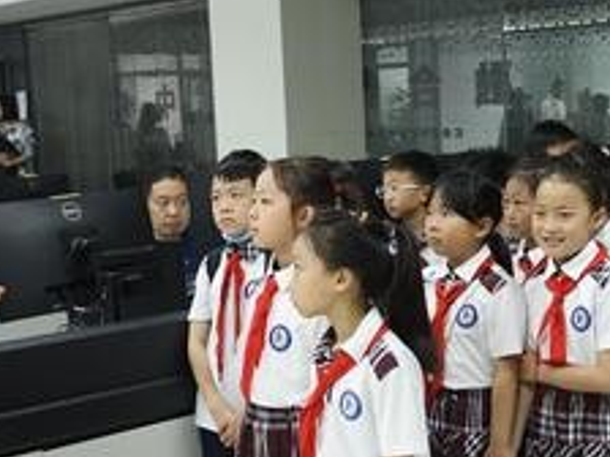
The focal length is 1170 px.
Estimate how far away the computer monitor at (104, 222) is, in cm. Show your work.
Opposite edges: (66, 230), (151, 230)
Physical size ≈ 23.3 cm
Apparent size = 151 - 66 = 85 px
Depth = focal length × physical size / apparent size = 1170 × 23.3 / 85 = 320.7 cm
